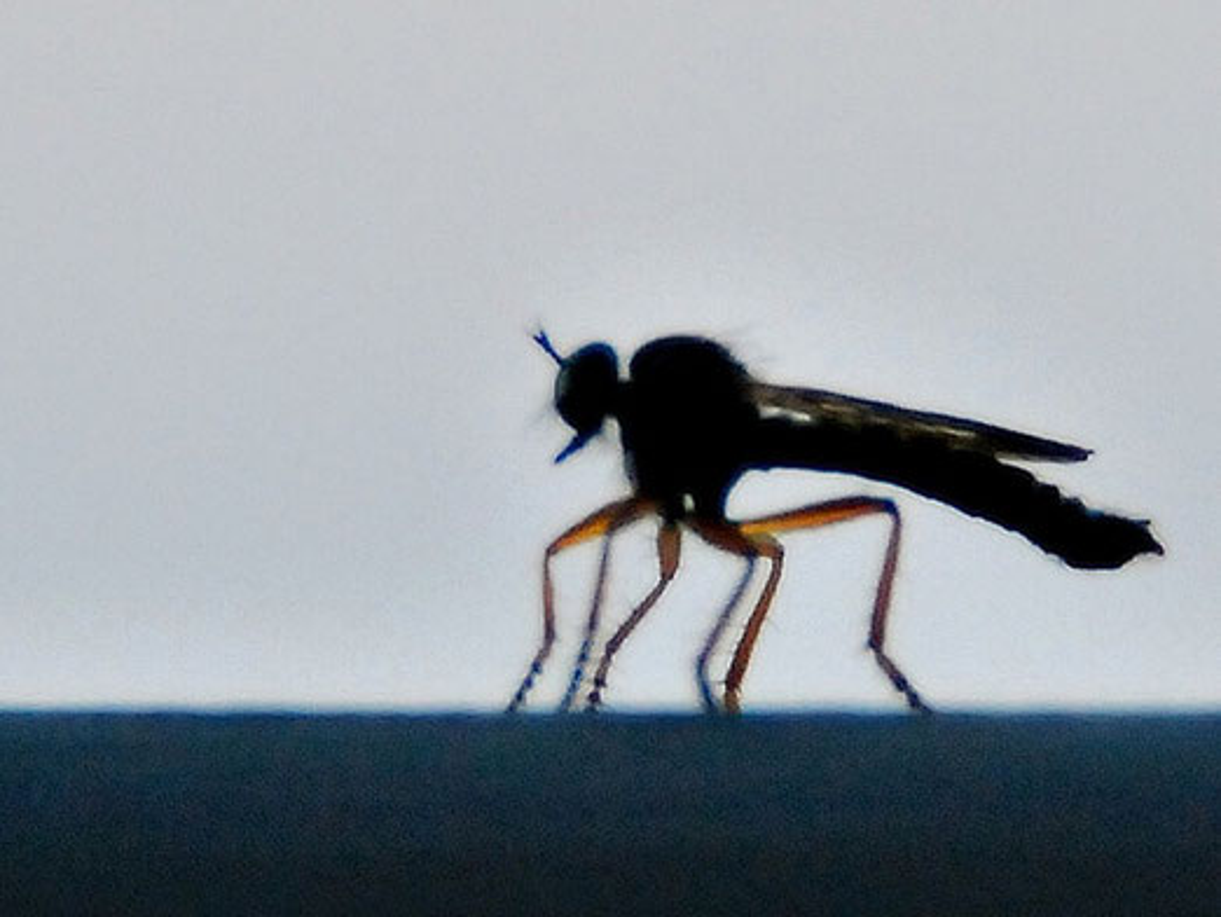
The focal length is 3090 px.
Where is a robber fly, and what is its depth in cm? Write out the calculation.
Location: (766, 431)
Edges: (560, 459), (1144, 520)
Apparent size = √((1144 − 560)² + (520 − 459)²) = 587 px
Real size ≈ 1.4 cm
Depth = focal length × real size / apparent size = 3090 × 1.4 / 587 = 7.4 cm
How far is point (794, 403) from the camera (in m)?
0.074
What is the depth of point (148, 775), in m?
0.038
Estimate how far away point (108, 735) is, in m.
0.039
